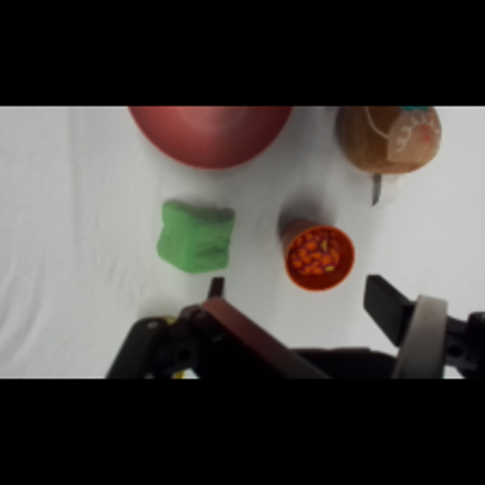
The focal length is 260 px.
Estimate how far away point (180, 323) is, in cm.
10.7
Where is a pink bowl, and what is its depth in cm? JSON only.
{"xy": [211, 133], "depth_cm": 31.7}
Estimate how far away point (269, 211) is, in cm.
36.5
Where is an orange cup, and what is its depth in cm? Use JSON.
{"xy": [319, 256], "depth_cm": 31.0}
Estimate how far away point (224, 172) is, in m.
0.345
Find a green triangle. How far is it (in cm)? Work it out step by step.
Position in the image: (198, 234)
Endpoints: (161, 233), (227, 243)
Apparent span = sqrt((227 - 161)^2 + (243 - 233)^2) = 67 px
Physical span: about 9.0 cm
Depth = focal length * physical span / apparent span = 260 * 9.0 / 67 = 34.9 cm
